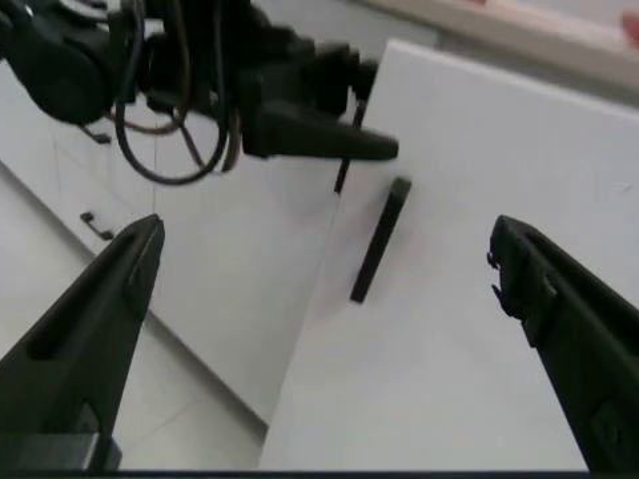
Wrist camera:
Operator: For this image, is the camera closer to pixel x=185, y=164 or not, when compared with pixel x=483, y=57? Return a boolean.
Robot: false
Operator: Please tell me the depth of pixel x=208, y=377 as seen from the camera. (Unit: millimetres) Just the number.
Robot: 894
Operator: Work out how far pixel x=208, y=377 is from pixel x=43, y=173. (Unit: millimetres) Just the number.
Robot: 629
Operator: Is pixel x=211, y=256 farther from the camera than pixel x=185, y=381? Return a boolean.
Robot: false
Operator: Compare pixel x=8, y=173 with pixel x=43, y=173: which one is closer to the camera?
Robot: pixel x=43, y=173
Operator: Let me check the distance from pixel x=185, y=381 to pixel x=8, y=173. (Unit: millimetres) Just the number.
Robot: 931
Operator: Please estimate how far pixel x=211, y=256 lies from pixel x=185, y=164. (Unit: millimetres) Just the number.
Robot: 147
